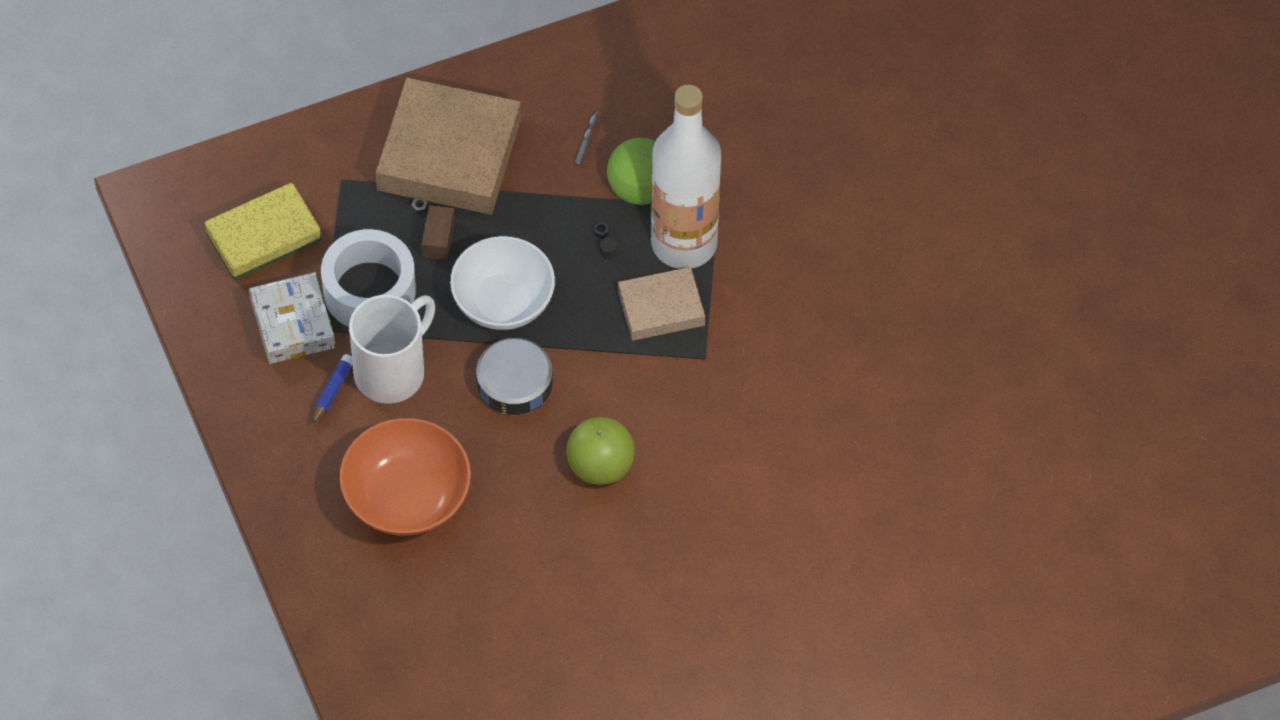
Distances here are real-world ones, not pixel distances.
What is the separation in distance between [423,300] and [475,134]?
0.260 metres

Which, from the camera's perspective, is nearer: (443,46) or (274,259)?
(274,259)

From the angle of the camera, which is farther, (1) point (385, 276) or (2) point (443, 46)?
(2) point (443, 46)

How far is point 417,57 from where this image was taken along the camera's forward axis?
6.284 meters

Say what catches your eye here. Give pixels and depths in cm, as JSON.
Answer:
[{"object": "box", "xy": [292, 318], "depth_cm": 514.1}, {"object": "bottle", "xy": [685, 186], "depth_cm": 505.2}]

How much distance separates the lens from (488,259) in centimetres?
518.8

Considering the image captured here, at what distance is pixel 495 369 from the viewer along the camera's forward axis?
5101mm

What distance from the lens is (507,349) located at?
5114 millimetres

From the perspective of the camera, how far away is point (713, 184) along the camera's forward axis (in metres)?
5.076

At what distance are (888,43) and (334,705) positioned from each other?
1.064 metres

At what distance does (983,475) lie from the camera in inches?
199.90

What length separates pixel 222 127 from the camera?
6.224 meters

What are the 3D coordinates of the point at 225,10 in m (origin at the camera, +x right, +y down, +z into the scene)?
(-0.574, -0.484, 6.321)

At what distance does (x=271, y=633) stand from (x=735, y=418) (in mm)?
973

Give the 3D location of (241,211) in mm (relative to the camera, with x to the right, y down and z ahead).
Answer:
(-455, -170, 5213)

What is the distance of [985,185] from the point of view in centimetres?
526.8

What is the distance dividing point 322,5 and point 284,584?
1.515 m
